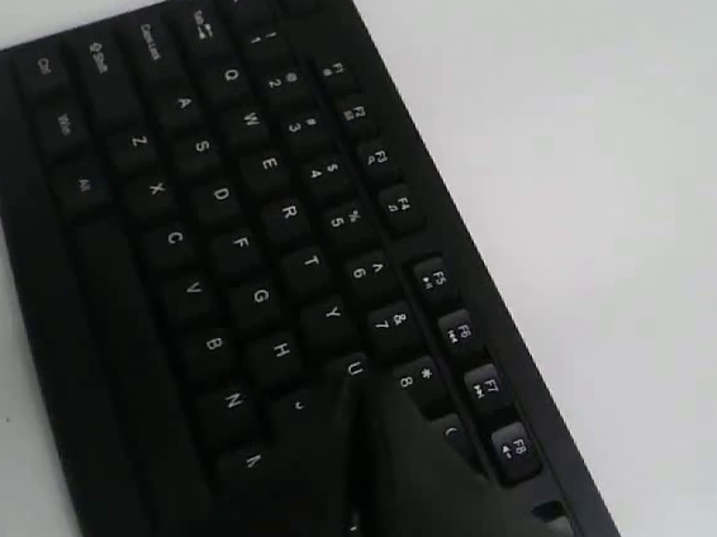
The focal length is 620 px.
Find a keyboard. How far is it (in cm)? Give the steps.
Location: (231, 221)
Endpoints: (41, 386), (479, 257)
Size in the image = √((479 - 41)² + (386 - 257)²) = 457 px
True size ≈ 14.6 cm
Distance from the camera = focal length · true size / size in the image = 620 · 14.6 / 457 = 19.8 cm
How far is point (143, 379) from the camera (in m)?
0.190
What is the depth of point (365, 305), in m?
0.202
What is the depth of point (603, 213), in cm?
24.0
